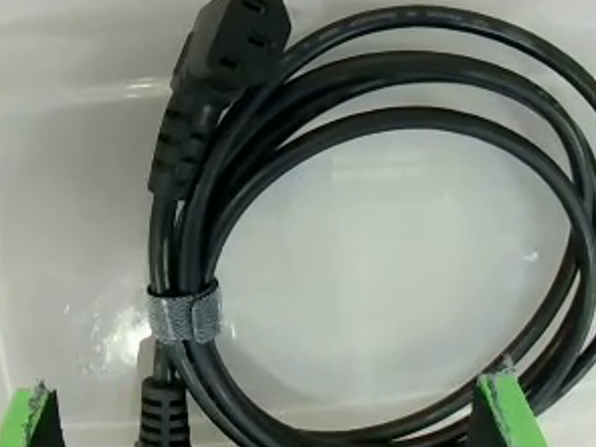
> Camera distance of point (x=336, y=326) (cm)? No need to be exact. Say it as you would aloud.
twenty-four centimetres
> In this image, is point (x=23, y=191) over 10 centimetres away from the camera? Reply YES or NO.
YES
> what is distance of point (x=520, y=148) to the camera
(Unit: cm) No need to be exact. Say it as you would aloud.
twenty-one centimetres
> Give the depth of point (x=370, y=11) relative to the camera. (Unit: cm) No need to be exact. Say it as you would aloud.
twenty centimetres
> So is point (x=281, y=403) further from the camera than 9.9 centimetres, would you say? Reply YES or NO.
YES
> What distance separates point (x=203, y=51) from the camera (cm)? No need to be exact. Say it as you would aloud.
sixteen centimetres
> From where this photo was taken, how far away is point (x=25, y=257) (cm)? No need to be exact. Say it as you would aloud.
twenty-one centimetres
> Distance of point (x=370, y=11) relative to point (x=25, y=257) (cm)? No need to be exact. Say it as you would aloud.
thirteen centimetres
